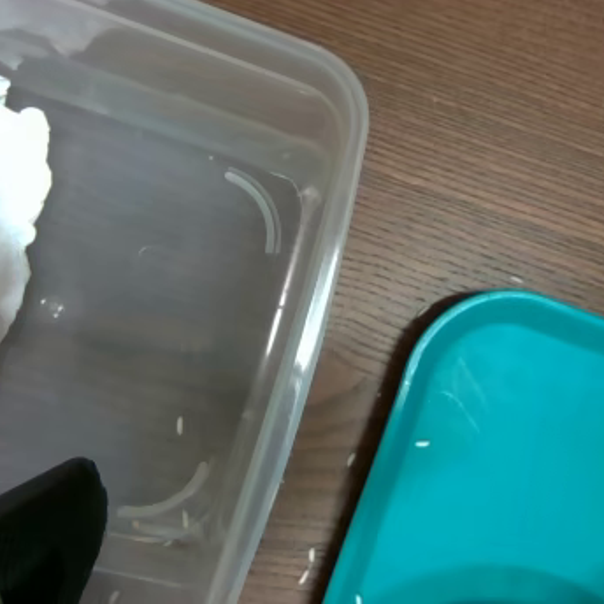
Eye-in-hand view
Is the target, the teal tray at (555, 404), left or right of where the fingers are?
Right.
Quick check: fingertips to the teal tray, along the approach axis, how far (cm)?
14.1 centimetres.
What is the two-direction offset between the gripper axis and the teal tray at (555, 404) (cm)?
Right 8.1 centimetres, then down 9.0 centimetres.
